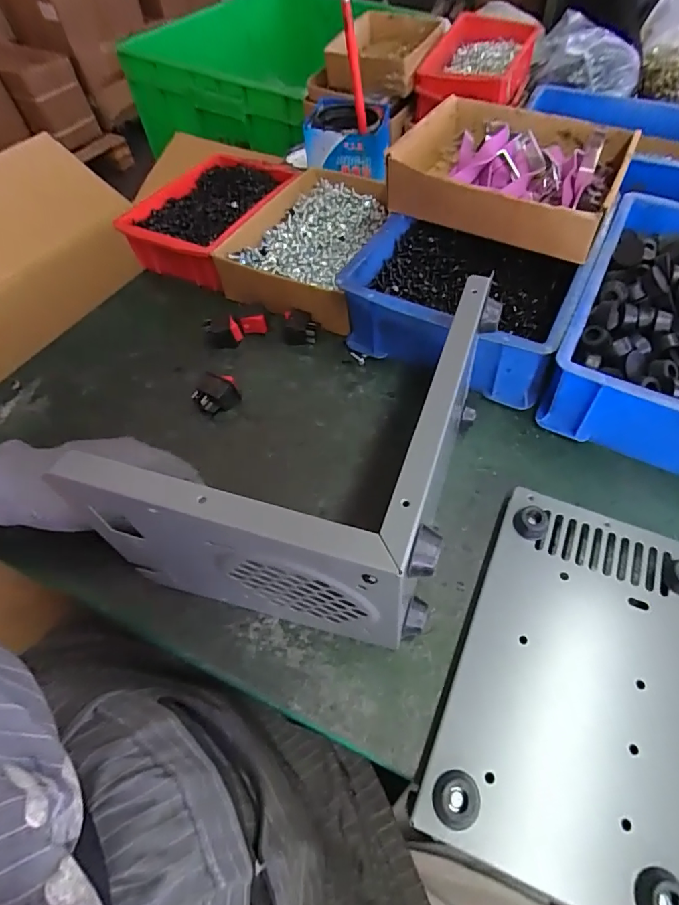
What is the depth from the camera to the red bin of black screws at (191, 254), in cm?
57.8
